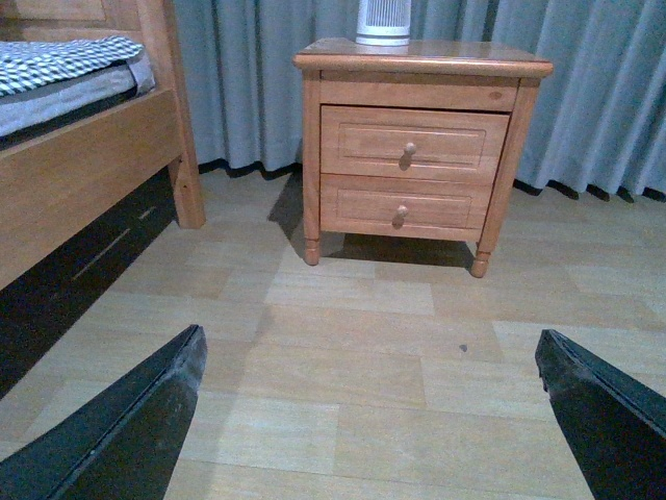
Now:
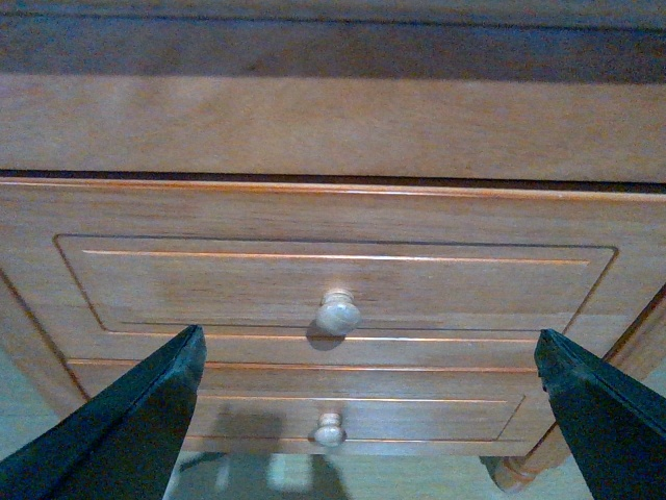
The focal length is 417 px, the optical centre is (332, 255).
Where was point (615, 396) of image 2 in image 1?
on the gripper
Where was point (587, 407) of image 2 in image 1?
on the gripper
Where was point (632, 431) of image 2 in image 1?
on the gripper
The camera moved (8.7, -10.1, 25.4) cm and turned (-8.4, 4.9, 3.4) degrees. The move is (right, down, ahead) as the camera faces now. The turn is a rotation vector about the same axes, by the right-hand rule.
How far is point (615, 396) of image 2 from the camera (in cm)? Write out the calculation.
Match in image 1: it moves with the camera, so can't triangulate
Depth by eye ~ 7.6 cm
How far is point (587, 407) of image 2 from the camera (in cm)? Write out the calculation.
Match in image 1: it moves with the camera, so can't triangulate
Depth by eye ~ 8.3 cm
